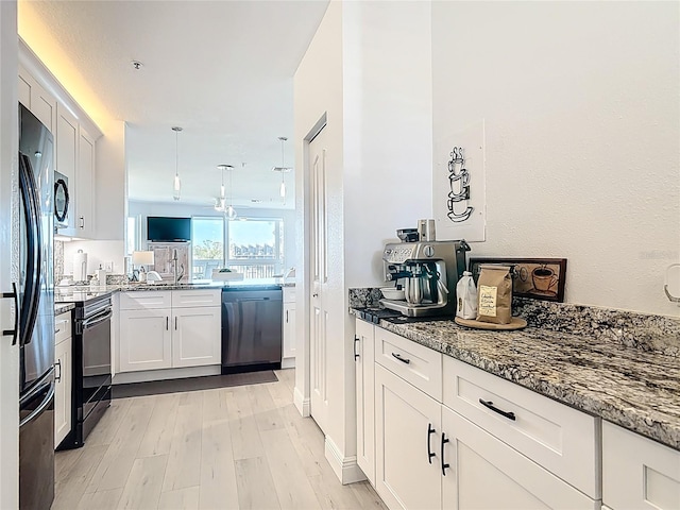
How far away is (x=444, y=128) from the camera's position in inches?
86.6

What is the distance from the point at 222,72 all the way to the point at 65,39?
3.29 feet

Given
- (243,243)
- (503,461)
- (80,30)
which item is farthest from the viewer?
(243,243)

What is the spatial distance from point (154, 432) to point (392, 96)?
261 cm

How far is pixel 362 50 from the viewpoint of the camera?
7.00 ft

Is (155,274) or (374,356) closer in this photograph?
(374,356)

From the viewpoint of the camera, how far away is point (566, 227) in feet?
4.93

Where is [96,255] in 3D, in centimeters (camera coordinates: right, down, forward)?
(-264, 1, 441)

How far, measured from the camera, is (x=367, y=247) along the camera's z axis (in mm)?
2135

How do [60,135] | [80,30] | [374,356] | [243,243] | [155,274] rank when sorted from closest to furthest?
[374,356], [80,30], [60,135], [155,274], [243,243]

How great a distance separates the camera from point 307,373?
298cm

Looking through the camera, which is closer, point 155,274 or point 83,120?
point 83,120

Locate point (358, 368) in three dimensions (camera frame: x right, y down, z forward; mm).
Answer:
(93, 563, 2025)

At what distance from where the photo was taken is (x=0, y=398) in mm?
1217

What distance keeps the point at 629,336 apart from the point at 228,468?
2.03 metres

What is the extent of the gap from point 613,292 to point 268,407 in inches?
101

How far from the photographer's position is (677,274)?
1.11m

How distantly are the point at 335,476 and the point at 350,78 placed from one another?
2.08 metres

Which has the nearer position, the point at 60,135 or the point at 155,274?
the point at 60,135

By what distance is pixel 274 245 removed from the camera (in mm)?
11109

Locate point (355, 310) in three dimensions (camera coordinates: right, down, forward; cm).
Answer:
(8, 28, 205)

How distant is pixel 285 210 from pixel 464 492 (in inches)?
401

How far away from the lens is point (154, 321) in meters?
3.86
